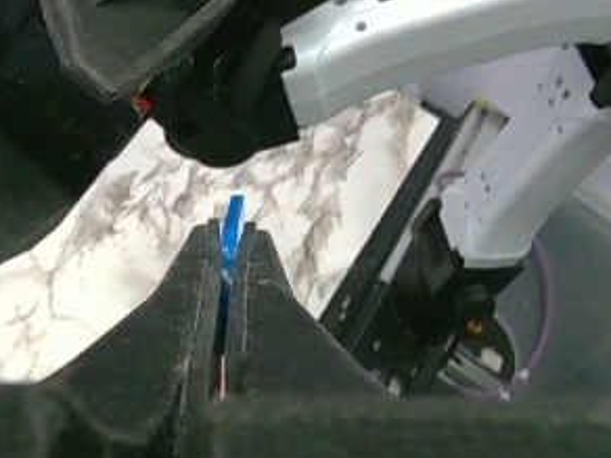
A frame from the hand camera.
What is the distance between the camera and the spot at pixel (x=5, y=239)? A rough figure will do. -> 23 cm.
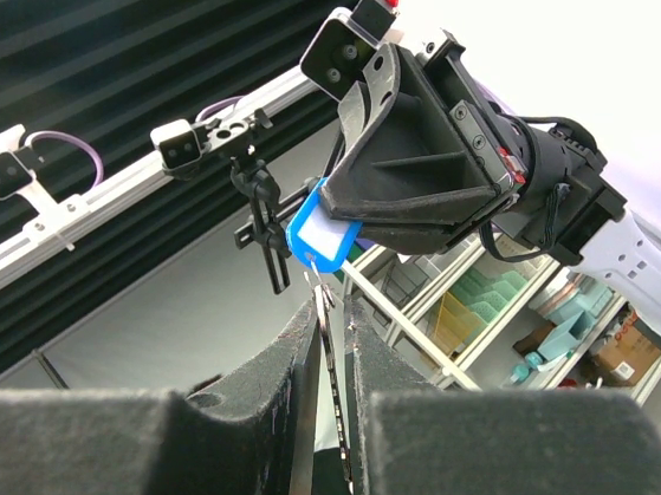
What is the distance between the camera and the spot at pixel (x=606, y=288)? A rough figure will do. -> 210 cm.
